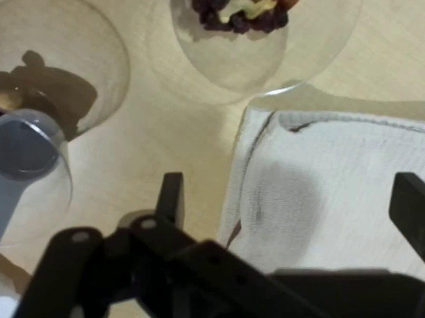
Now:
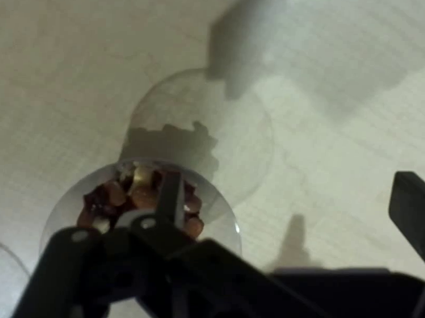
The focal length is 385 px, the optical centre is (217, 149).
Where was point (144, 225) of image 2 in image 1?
on the gripper
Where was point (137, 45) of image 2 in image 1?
out of view
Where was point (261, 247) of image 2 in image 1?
[343, 30]
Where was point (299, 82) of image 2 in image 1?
out of view
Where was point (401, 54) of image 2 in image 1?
out of view
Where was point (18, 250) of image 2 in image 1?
[111, 14]
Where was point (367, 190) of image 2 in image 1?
out of view
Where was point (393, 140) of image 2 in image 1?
out of view
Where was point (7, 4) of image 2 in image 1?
out of view
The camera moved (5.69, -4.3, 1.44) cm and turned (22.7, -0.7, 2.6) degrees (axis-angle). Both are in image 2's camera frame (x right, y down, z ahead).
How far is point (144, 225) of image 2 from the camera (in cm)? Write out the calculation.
Match in image 1: it moves with the camera, so can't triangulate
Depth by eye ≈ 11.4 cm
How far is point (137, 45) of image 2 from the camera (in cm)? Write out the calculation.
Match in image 1: out of view, so can't triangulate
Depth by eye ≈ 22.7 cm
